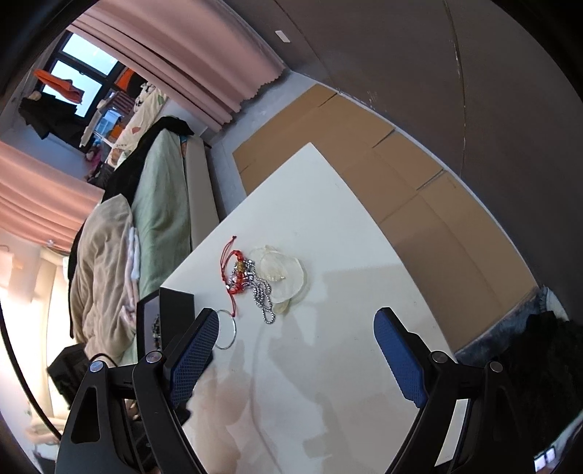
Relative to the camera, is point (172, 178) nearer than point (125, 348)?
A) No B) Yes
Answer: A)
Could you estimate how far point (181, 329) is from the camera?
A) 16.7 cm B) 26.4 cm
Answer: B)
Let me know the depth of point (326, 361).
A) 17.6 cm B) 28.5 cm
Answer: A)
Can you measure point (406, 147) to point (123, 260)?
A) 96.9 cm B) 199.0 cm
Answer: A)
